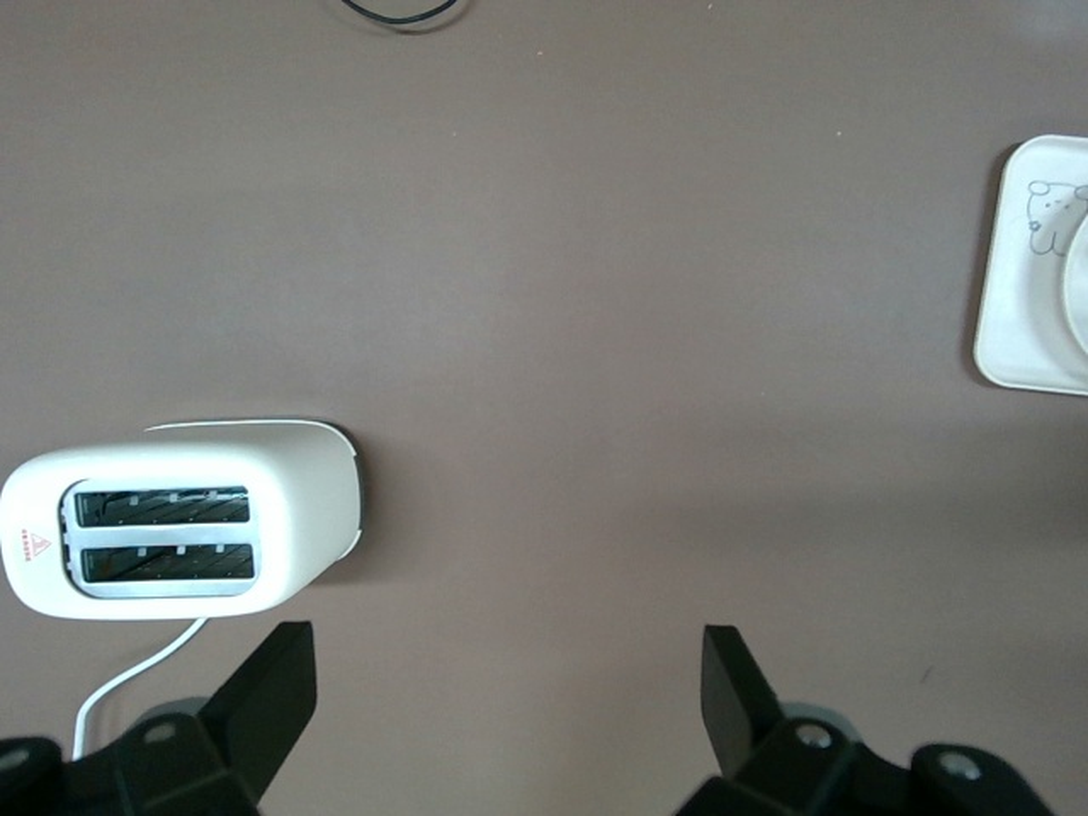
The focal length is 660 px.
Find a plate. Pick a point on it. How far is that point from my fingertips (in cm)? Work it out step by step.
Where the fingertips would meet: at (507, 664), depth ≈ 16.4 cm
Plate: at (1029, 349), depth ≈ 59.2 cm
Ahead = object depth - fingertip depth = 59.2 - 16.4 = 42.8 cm
Right of the fingertips ≈ 44.6 cm
Down from the fingertips ≈ -12.2 cm
Distance = √(ahead² + right² + down²) = √(42.8² + 44.6² + (-12.2)²) = 63.0 cm
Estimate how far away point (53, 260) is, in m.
0.615
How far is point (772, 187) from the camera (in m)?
0.594
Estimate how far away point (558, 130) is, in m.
0.595
